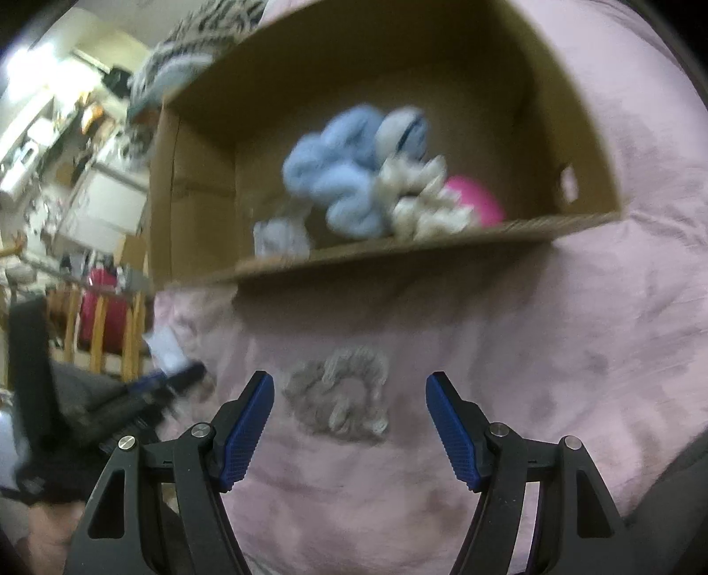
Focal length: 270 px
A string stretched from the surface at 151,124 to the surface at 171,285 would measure 18 in.
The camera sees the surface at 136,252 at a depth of 64 in.
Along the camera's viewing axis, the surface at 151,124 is 13 in out.
